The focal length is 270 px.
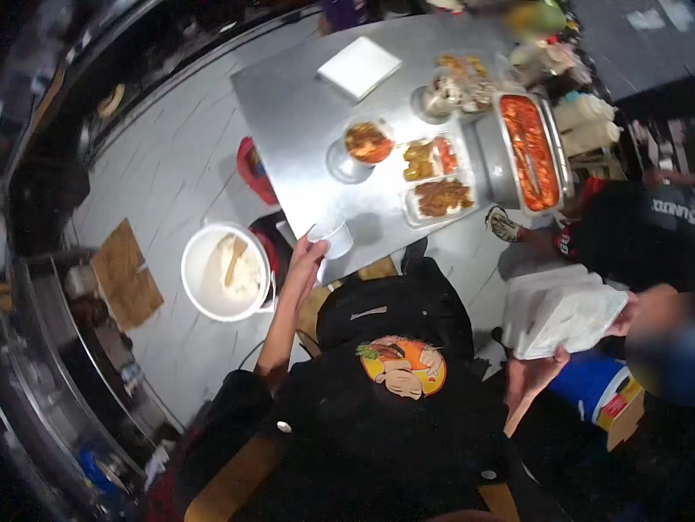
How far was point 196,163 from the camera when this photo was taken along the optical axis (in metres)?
1.233

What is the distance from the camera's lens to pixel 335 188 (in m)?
0.621

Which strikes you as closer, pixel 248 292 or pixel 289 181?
pixel 289 181

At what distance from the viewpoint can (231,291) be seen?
0.805m

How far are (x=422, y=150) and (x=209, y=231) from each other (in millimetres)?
618

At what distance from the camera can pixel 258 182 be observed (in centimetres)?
114.4

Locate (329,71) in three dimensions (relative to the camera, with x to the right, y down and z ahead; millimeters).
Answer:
(-52, -456, 525)

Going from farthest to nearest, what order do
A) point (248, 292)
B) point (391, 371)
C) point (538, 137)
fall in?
1. point (248, 292)
2. point (538, 137)
3. point (391, 371)

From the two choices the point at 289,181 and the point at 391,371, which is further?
the point at 289,181

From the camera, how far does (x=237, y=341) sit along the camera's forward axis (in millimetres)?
1401

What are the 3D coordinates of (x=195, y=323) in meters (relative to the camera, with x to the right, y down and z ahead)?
(-0.912, 0.374, 1.381)

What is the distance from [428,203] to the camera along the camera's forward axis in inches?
23.49

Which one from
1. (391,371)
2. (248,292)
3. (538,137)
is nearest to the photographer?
(391,371)

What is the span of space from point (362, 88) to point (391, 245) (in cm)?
39.5

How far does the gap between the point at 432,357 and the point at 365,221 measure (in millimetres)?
388

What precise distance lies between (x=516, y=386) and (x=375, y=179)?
53.4 cm

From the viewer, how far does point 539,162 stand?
1.657ft

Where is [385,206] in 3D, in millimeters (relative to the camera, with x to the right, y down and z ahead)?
(90, -130, 629)

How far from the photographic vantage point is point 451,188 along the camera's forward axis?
58.6 centimetres

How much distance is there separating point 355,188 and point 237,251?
466 millimetres

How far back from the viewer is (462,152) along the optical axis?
0.613m

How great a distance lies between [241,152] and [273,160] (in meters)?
0.581
